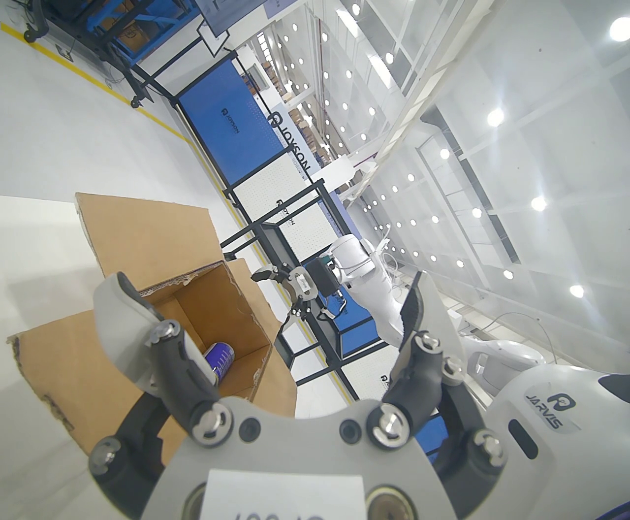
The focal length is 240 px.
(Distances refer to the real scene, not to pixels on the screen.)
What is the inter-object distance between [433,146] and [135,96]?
539.3 centimetres

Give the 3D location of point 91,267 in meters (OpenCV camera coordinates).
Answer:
(-0.377, 0.006, 0.406)

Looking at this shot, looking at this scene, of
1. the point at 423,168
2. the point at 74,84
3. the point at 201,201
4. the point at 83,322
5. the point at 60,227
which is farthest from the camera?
the point at 423,168

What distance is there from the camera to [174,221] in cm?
38.3

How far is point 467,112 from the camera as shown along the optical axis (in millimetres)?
4176

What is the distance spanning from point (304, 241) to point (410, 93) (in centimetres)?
347.5

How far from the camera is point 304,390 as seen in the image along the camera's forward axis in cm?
243.4

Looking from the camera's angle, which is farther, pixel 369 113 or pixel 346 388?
pixel 369 113

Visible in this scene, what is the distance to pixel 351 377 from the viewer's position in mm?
3092

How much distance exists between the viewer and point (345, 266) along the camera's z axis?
0.539 metres

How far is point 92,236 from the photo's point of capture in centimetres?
23.4

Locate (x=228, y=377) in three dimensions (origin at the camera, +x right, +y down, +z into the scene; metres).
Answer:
(-0.153, 0.237, 0.487)

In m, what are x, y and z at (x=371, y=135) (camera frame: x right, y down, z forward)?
(1.743, -3.180, 5.725)

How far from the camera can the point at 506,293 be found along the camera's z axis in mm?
5248

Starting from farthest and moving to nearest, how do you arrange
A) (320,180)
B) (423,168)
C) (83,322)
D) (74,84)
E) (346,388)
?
1. (423,168)
2. (346,388)
3. (74,84)
4. (320,180)
5. (83,322)

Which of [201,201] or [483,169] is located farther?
[483,169]

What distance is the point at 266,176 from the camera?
121.33 inches

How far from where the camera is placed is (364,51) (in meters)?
4.094

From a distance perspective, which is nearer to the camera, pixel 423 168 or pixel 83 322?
pixel 83 322

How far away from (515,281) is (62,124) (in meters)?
7.179

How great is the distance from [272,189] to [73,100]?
2026 mm

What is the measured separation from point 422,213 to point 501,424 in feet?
22.247

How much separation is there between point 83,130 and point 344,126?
5.821 m
